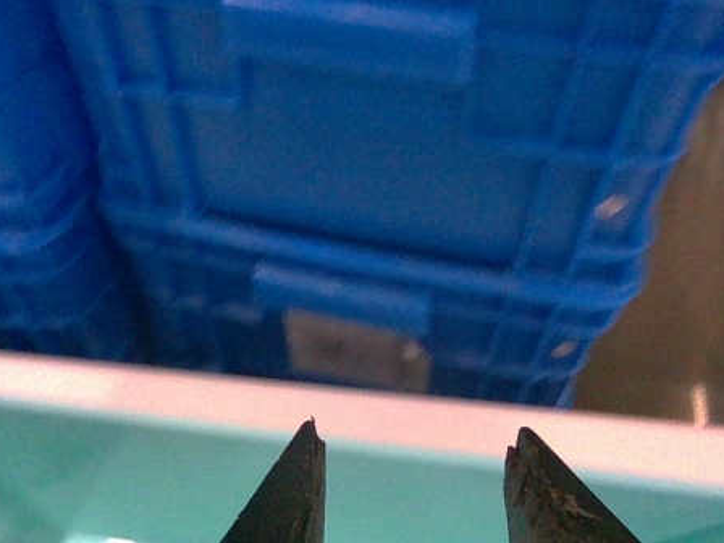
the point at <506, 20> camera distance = 26.1 centimeters
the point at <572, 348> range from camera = 38.3 centimeters
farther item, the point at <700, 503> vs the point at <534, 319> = the point at <534, 319>
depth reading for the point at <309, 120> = 31.4 centimeters
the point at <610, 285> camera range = 34.7 centimeters
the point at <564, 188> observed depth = 31.1 centimeters
